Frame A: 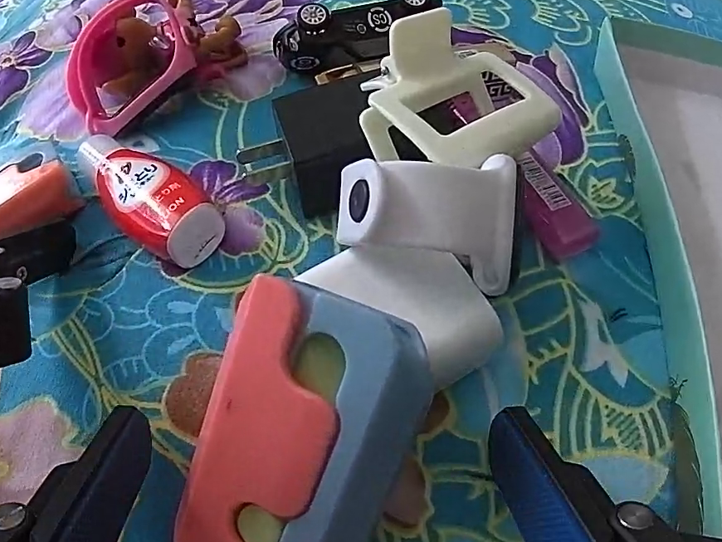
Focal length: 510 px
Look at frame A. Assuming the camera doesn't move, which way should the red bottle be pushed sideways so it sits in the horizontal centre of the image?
Right

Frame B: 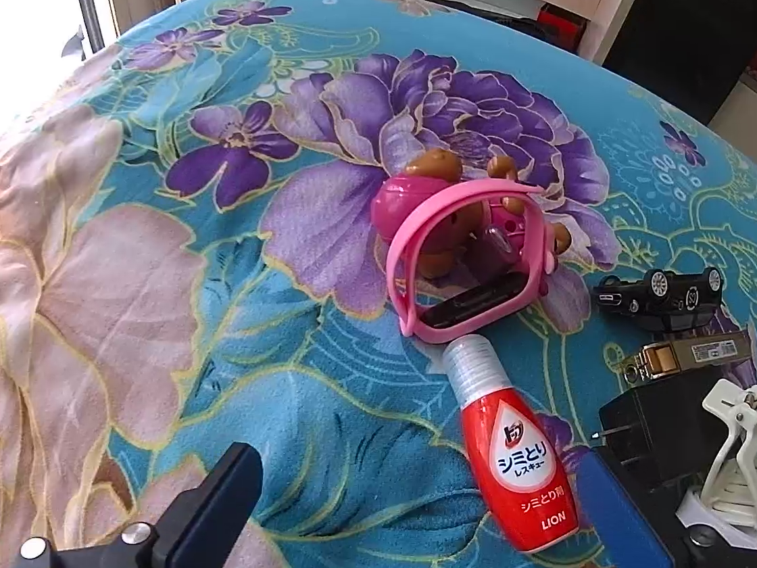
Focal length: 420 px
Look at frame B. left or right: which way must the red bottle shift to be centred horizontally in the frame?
Left

